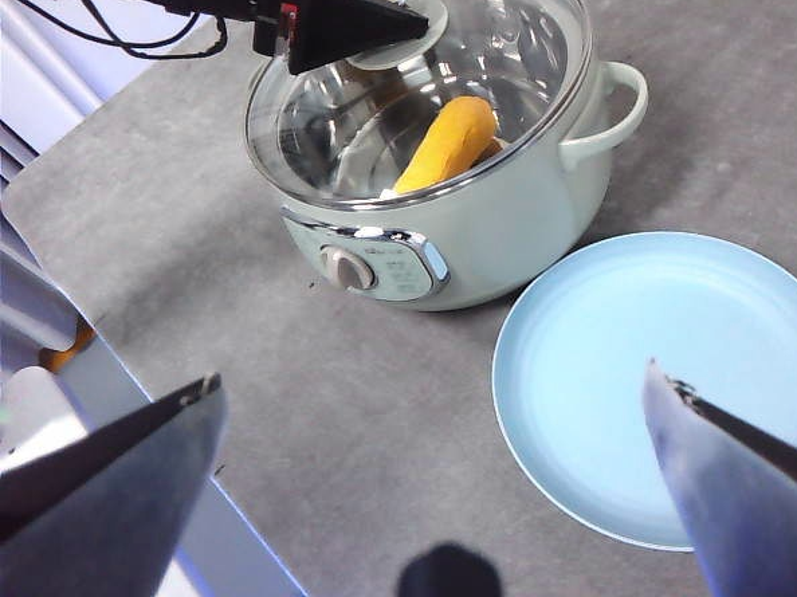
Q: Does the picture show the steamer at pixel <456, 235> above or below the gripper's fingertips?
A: In the picture, the steamer at pixel <456, 235> is above the gripper's fingertips.
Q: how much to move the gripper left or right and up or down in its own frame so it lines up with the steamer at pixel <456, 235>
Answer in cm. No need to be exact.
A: You'd move 1 cm to the right and 4 cm down.
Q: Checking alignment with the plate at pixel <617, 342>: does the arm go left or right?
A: Going by the photo, right.
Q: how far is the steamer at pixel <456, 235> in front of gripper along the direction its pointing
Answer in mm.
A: Around 231 mm forward.
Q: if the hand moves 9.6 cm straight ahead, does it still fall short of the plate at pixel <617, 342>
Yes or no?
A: Yes
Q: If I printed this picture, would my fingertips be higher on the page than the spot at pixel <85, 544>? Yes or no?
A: Yes.
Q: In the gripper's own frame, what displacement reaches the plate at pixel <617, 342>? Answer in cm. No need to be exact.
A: The TCP reaches the plate at pixel <617, 342> after a tool-frame translation of 12 cm to the right, 11 cm down and 24 cm forward.
